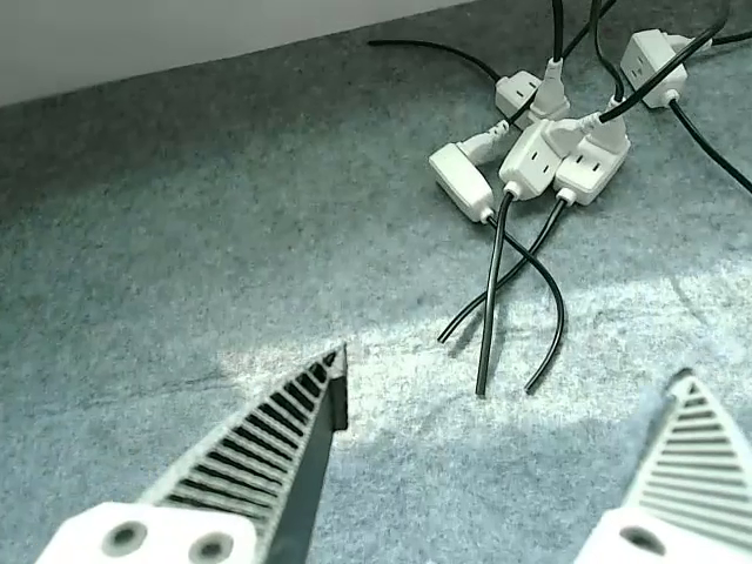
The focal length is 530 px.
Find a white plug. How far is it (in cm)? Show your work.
Position in the image: (458, 175)
Opposite edges: (437, 151), (491, 216)
Size in pixels = √((491 − 437)² + (216 − 151)²) = 85 px
True size ≈ 5.6 cm
Depth = focal length × true size / size in pixels = 530 × 5.6 / 85 = 34.9 cm
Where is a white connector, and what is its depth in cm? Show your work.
Position in the image: (589, 169)
Opposite edges: (577, 146), (611, 177)
Size in pixels = √((611 − 577)² + (177 − 146)²) = 46 px
True size ≈ 2.9 cm
Depth = focal length × true size / size in pixels = 530 × 2.9 / 46 = 33.4 cm
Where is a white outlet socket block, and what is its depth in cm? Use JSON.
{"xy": [649, 52], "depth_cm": 36.4}
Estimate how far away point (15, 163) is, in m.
0.45
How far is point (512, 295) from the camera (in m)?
0.33
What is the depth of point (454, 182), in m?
0.34
